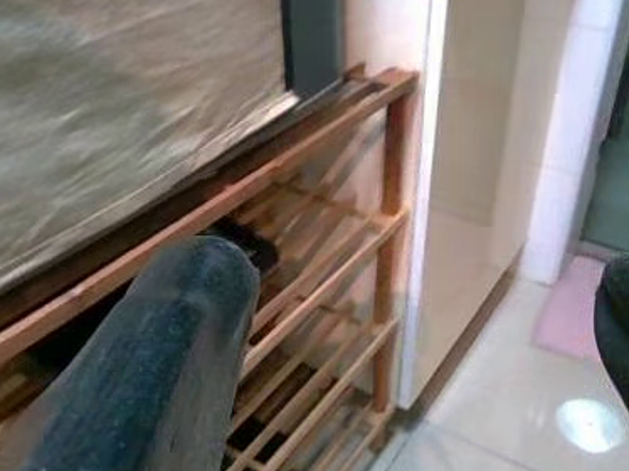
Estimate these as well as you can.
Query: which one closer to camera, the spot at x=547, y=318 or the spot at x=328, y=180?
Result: spot at x=328, y=180
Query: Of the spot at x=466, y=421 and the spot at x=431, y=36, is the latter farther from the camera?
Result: no
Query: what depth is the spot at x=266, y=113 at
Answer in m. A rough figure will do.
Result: 0.57
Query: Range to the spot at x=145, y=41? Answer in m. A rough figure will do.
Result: 0.44
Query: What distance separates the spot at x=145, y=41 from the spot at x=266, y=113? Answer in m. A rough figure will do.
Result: 0.15
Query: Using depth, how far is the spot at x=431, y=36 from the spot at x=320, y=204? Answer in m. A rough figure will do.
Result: 0.27
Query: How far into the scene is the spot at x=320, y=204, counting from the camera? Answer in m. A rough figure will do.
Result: 0.89
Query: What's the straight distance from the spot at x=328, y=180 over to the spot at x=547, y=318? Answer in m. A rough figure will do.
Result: 0.65
